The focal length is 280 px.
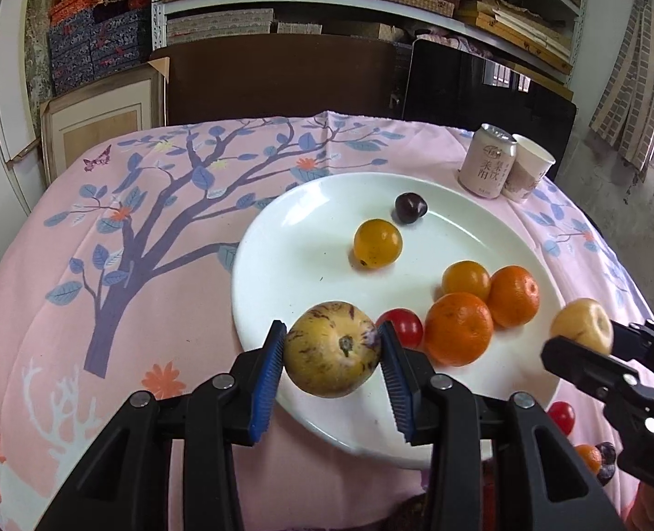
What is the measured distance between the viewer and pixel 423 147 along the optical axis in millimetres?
412

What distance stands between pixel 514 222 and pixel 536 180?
0.083m

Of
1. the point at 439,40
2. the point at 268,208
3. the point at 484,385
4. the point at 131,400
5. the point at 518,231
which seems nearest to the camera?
the point at 131,400

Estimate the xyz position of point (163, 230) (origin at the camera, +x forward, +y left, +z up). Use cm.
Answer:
(23.2, 15.3, 3.2)

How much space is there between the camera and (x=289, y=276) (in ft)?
0.664

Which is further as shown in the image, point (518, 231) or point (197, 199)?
point (518, 231)

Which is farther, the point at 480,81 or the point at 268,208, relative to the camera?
the point at 480,81

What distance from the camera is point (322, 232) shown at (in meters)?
0.237

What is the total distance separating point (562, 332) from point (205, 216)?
282 mm

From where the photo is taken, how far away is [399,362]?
0.089 m

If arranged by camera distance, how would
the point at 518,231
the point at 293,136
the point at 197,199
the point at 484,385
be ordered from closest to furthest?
the point at 484,385 → the point at 197,199 → the point at 518,231 → the point at 293,136

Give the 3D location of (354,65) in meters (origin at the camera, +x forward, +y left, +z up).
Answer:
(0.826, -0.097, 0.713)

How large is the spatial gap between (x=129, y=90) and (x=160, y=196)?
864 millimetres

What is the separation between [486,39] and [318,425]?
1.384 m

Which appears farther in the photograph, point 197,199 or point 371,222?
point 197,199

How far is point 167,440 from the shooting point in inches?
2.52

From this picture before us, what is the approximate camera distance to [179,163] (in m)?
0.311

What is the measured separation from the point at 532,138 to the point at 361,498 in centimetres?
145.3

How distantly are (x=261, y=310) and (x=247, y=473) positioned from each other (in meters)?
0.098

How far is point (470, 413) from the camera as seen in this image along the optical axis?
6.2 centimetres

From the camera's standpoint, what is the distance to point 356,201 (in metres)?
0.262

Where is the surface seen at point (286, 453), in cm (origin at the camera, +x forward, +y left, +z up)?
(13.1, 2.2, -10.4)

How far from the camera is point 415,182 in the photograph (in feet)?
0.890
